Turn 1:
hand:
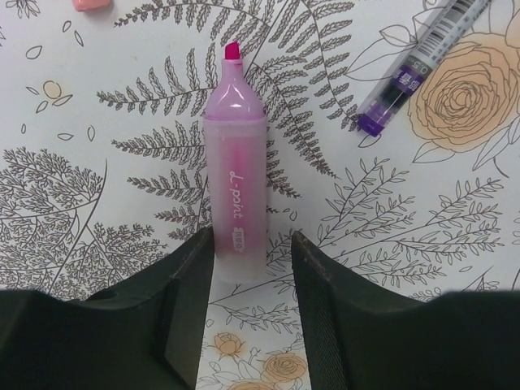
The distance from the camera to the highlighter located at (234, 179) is 0.12 metres.
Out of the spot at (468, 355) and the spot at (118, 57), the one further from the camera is the spot at (118, 57).
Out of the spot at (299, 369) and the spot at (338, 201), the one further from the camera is the spot at (299, 369).
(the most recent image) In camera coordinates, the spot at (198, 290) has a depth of 0.10 metres.
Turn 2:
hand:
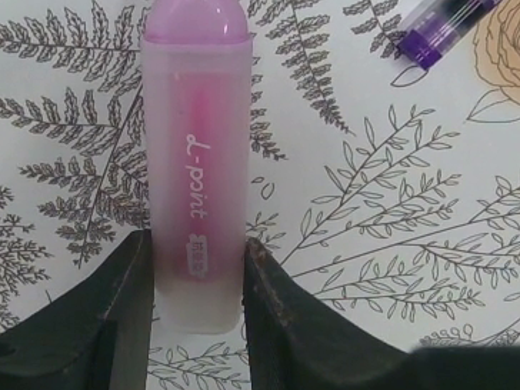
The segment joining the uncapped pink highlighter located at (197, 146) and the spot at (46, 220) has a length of 0.06 metres.
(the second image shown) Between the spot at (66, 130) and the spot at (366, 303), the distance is 0.10 metres.
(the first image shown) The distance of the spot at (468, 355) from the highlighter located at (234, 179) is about 0.10 metres.
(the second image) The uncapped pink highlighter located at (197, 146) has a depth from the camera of 0.12 metres.
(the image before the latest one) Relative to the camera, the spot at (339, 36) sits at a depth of 0.11 metres.
